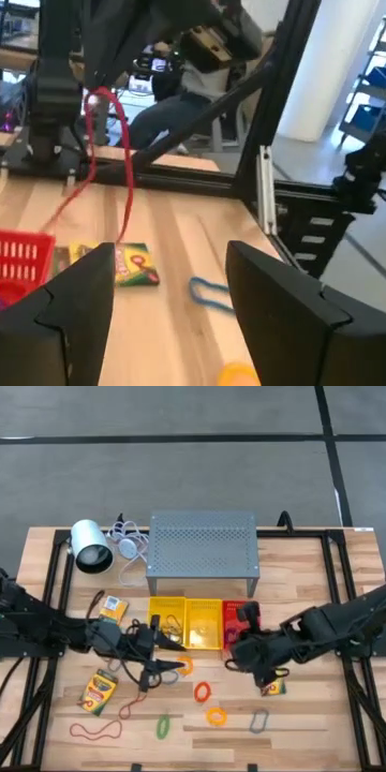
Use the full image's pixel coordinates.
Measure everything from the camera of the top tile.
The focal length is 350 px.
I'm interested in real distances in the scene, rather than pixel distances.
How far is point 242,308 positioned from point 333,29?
4008mm

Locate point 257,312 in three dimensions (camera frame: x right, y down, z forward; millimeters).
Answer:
(15, 30, 88)

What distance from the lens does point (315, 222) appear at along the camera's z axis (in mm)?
709

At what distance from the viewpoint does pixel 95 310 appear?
0.075 metres

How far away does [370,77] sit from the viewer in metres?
4.097

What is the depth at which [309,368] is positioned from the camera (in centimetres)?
6.8

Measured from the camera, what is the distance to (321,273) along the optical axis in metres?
0.767

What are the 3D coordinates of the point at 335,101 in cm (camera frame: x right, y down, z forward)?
(147.5, -96.8, 390.5)

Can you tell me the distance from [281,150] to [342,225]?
309.2cm

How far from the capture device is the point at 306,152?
387.0 centimetres

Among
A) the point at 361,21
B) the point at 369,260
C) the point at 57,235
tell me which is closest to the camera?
the point at 57,235

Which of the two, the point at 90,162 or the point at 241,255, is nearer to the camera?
the point at 241,255

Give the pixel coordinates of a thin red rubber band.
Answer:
[128,178]

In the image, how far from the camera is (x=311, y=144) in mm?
4185

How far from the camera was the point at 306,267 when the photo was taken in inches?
29.73

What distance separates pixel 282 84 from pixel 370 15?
147.12 inches

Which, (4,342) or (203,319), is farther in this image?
(203,319)

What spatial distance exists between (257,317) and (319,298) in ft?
0.068
